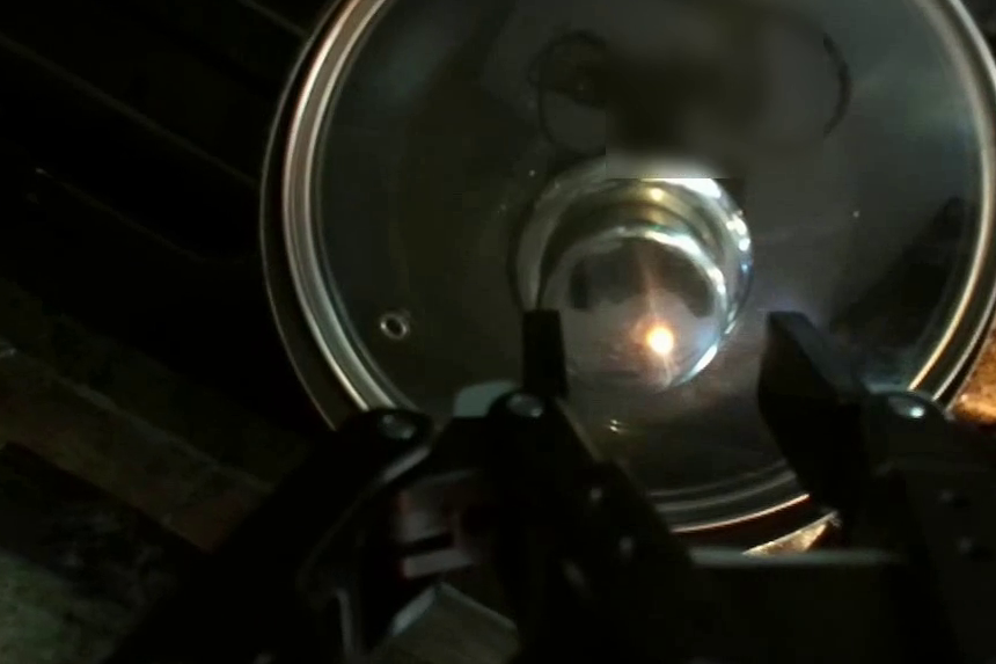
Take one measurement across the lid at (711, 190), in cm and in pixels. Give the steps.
Real span ≈ 17.4 cm
Edge pixels: (319, 38), (994, 300)
Span in the image = sqrt((994 - 319)^2 + (300 - 38)^2) = 724 px
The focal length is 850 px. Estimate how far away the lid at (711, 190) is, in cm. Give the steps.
Distance from the camera = focal length * real span / span in the image = 850 * 17.4 / 724 = 20.4 cm
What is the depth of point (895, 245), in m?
0.215
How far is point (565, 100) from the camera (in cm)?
21.3
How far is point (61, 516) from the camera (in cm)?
30.8
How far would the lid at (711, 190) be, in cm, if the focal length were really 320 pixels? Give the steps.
Distance from the camera = focal length * real span / span in the image = 320 * 17.4 / 724 = 7.7 cm
